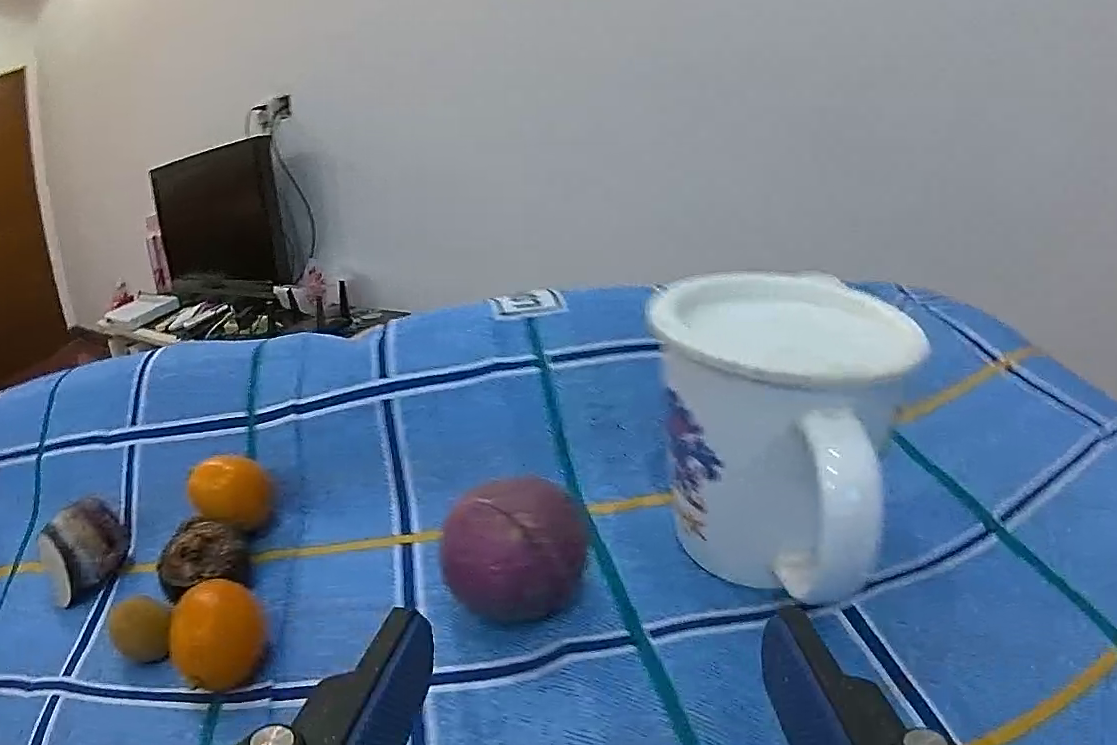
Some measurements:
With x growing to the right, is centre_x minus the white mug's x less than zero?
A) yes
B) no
A
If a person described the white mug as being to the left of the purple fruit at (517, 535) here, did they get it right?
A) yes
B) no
B
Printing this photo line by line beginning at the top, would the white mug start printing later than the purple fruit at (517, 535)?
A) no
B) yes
A
